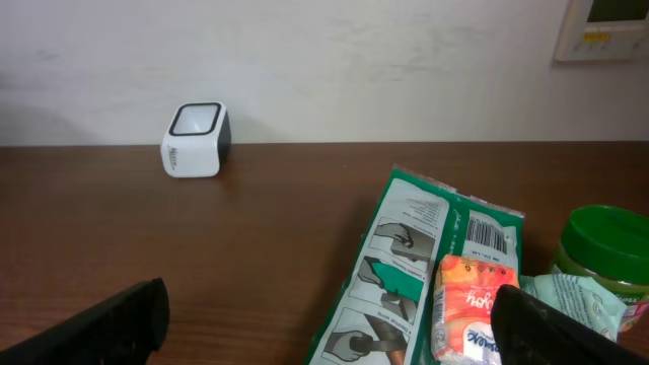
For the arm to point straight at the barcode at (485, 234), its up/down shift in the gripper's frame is 9.9 centimeters down.
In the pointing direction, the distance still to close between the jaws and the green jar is 12.0 centimeters.
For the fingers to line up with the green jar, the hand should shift 19.9 centimeters right.
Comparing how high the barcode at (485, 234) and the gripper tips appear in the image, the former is higher.
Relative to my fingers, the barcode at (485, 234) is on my right.
